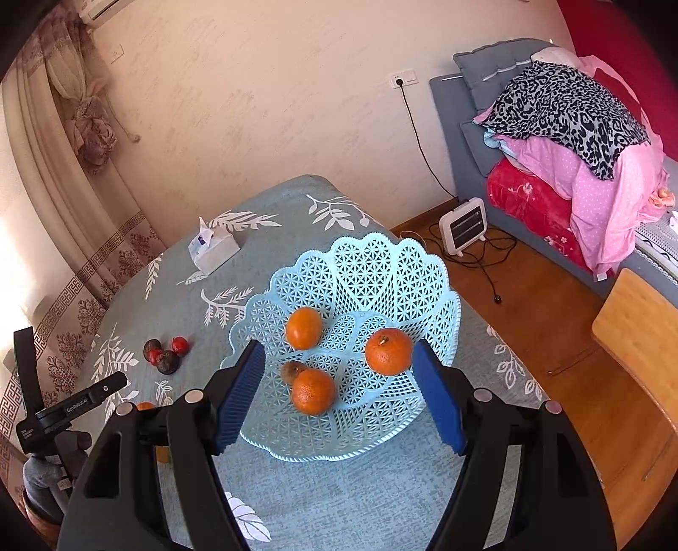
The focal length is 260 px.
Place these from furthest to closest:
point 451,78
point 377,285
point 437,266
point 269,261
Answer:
point 451,78 > point 269,261 > point 377,285 > point 437,266

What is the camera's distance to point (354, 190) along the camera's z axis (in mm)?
1348

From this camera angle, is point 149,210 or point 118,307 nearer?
point 118,307

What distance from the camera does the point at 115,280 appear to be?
0.686 metres

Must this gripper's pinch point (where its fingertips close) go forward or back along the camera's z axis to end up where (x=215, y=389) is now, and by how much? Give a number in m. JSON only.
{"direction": "back", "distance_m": 0.052}

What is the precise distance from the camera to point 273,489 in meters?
0.157

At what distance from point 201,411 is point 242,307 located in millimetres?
306

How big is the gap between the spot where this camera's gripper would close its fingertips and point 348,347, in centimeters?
11.4

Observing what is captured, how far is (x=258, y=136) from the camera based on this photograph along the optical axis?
3.485 feet

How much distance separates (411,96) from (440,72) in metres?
0.283

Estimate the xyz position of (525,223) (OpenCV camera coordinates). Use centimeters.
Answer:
(92.8, -26.8, 101.1)

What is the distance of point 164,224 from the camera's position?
1116mm

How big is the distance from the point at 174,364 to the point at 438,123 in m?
1.628

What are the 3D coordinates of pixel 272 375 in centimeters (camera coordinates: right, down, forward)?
(-6.2, 9.5, 23.7)

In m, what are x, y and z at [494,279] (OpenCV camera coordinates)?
(0.747, 0.009, 1.067)

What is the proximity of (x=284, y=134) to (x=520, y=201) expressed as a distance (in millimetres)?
1176

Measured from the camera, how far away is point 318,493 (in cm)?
14.4

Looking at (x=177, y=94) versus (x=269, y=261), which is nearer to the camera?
(x=269, y=261)

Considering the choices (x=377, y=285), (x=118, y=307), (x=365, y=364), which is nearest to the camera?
(x=365, y=364)

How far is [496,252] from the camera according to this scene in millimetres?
1172

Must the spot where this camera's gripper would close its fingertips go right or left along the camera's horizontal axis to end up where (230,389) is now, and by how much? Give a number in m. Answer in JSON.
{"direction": "left", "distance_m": 0.037}

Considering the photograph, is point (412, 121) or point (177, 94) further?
point (412, 121)

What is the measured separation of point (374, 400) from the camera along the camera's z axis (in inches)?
7.50

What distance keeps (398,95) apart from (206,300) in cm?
135.7

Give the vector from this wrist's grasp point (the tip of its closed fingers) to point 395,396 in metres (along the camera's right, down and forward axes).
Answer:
(0.043, 0.053, 0.050)

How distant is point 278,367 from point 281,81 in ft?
4.073

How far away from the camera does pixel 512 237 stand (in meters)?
1.195
